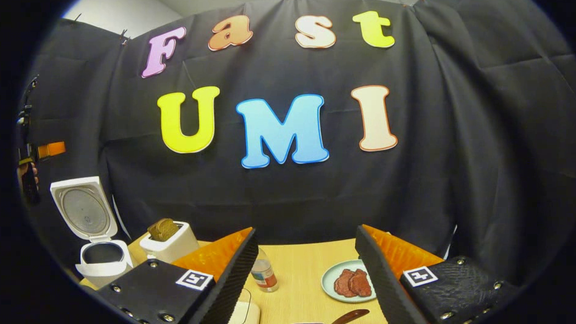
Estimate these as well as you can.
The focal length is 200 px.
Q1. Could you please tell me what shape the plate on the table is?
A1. Round

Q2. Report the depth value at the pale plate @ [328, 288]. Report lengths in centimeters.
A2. ~43.6 centimeters

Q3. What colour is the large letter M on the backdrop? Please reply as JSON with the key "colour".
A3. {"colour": "blue"}

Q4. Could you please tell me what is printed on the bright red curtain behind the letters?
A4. The curtain behind the letters is black rather than red, and it looks plain.

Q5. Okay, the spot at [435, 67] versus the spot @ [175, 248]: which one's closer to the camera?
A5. the spot @ [175, 248]

